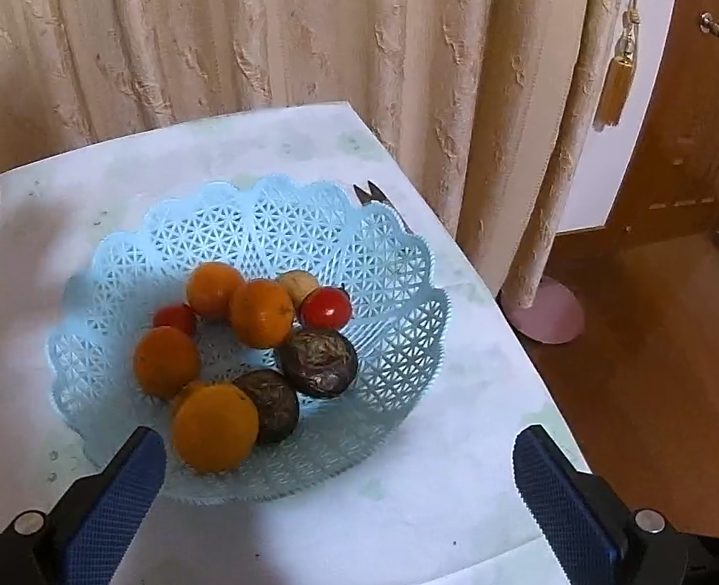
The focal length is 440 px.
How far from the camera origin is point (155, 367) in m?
0.210

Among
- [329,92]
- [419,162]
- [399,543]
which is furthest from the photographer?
[419,162]

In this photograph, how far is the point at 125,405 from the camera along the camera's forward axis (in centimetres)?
20.0

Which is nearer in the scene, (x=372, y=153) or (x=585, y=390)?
(x=372, y=153)

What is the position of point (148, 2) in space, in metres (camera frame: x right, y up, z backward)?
(-0.283, 0.406, -0.449)

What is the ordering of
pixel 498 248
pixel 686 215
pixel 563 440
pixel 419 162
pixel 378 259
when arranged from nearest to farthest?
pixel 563 440, pixel 378 259, pixel 419 162, pixel 498 248, pixel 686 215

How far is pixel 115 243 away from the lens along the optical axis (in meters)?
0.244

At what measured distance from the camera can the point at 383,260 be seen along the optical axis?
10.30 inches

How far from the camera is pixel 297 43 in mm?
660

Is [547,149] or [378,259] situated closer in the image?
[378,259]

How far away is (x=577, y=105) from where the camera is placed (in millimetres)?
723

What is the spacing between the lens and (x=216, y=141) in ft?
1.427

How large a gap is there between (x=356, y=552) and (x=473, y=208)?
86.1 centimetres

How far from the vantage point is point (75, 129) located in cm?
52.6

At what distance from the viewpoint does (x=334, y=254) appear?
0.282 meters

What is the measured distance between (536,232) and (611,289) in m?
0.587

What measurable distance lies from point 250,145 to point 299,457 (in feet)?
1.130

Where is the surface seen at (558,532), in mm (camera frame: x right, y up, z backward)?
(44, -51, -77)

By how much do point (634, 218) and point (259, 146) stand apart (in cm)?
146.5

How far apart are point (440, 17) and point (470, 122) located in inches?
8.20

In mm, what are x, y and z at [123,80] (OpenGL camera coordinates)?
(-398, 369, -603)

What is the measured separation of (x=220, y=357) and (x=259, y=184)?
11.9cm

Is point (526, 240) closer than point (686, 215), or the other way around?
point (526, 240)
